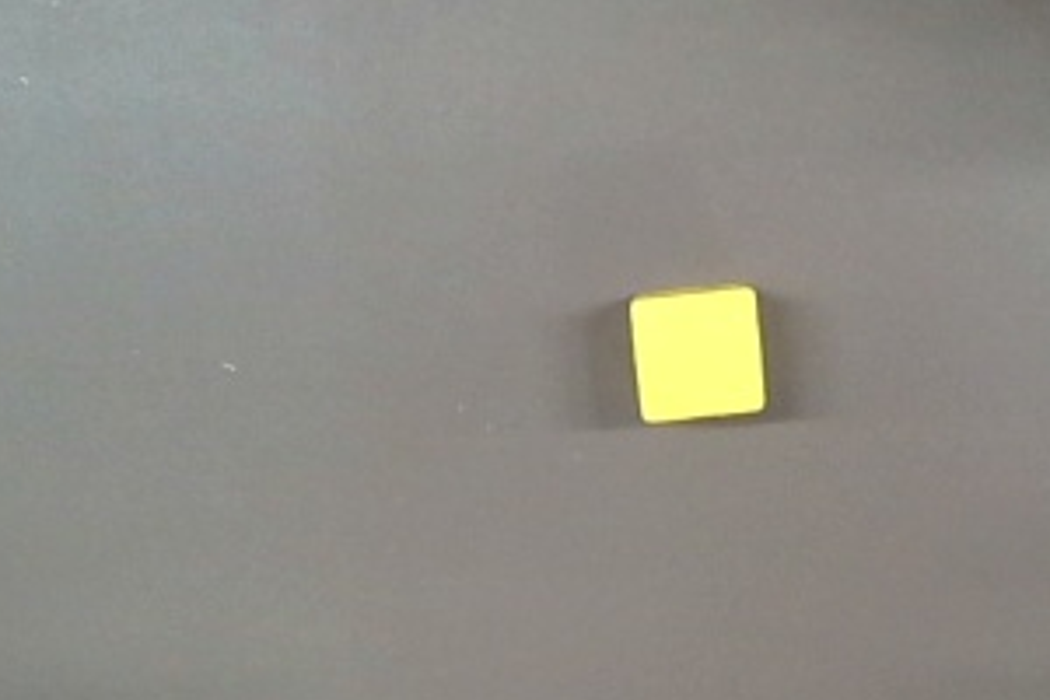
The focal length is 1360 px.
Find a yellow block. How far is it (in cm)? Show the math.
Pixel: (698, 344)
Opposite edges: (693, 293), (704, 418)
Size in the image = sqrt((704 - 693)^2 + (418 - 293)^2) = 125 px
Real size: about 5.0 cm
Distance from the camera = focal length * real size / size in the image = 1360 * 5.0 / 125 = 54.4 cm
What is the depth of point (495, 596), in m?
0.605
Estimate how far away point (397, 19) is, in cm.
56.0
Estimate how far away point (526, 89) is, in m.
0.566
